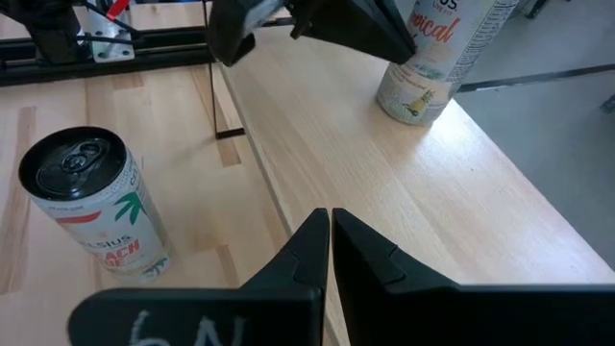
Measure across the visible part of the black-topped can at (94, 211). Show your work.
Real size ≈ 5.8 cm
Endpoints: (71, 235), (137, 169)
Size in the image = √((137 − 71)² + (235 − 169)²) = 93 px
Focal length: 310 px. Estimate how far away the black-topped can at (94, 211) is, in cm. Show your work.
Distance = focal length × real size / size in the image = 310 × 5.8 / 93 = 19.3 cm
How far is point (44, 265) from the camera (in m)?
0.29
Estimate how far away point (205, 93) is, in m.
0.45
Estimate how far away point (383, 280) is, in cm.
6.1
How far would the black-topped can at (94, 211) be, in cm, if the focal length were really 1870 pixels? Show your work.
Distance = focal length × real size / size in the image = 1870 × 5.8 / 93 = 116.6 cm
